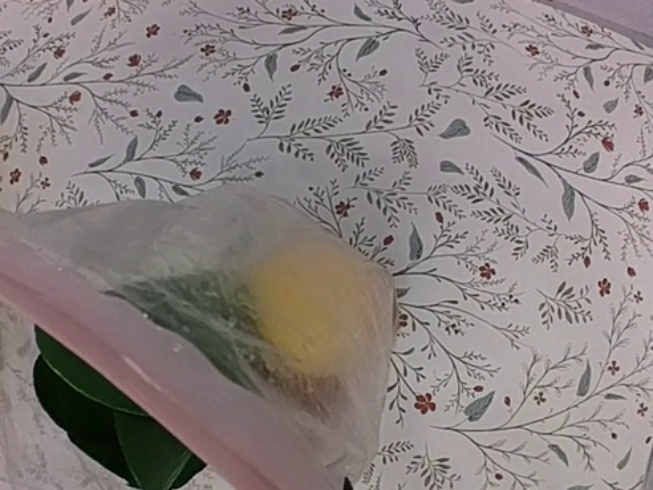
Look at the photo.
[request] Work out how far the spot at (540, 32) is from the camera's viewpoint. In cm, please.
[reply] about 42.6cm
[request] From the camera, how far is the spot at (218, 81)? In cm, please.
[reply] about 41.1cm
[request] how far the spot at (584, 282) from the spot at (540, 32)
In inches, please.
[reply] about 10.7in
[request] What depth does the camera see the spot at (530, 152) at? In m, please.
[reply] about 0.401m
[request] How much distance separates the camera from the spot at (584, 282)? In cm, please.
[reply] about 38.0cm
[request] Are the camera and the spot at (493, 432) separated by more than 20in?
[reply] no
